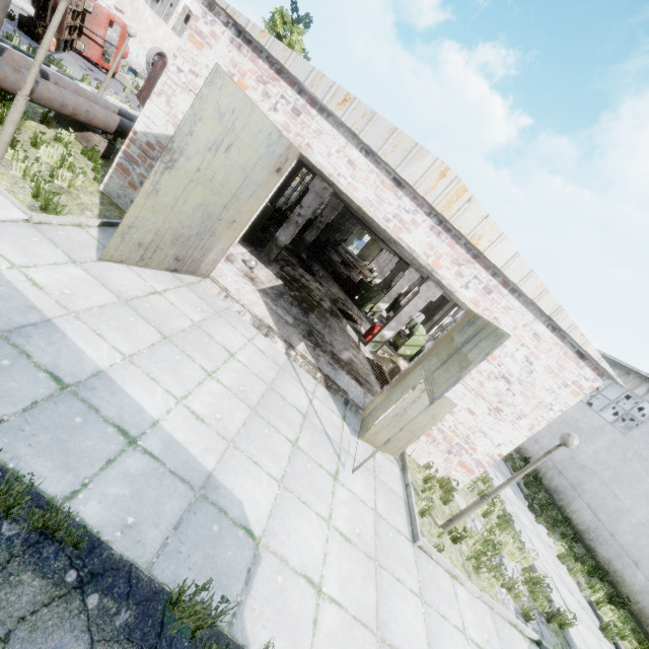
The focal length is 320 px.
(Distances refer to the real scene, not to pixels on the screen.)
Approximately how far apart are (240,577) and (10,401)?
308 centimetres

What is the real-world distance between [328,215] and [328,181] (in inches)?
236

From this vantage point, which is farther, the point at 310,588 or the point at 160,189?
the point at 160,189

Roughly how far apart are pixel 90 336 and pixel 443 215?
701 centimetres

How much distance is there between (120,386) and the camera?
4.36 meters

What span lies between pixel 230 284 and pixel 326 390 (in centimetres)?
402

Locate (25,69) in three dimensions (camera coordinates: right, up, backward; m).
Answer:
(-7.16, 6.12, -7.78)

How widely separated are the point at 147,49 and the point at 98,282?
1480 inches

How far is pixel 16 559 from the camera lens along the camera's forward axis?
8.38 feet

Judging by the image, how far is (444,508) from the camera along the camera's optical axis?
8.17 m

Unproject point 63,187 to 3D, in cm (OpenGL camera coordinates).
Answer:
(-578, 304, -718)

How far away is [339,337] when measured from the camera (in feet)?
41.5

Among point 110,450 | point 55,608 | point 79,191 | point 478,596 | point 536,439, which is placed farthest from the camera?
point 536,439

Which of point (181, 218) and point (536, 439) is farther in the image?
point (536, 439)

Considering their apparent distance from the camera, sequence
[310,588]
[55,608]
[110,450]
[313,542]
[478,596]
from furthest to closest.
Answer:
[478,596] > [313,542] > [310,588] > [110,450] > [55,608]

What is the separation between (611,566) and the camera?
13.3m

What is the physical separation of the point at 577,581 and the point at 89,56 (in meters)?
34.8

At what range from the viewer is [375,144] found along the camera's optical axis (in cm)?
701

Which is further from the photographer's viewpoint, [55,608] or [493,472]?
[493,472]

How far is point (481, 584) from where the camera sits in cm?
674

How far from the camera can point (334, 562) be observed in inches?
182

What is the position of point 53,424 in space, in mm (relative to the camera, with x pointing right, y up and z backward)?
(-2890, -1064, -3457)

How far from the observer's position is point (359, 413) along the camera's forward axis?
28.9ft
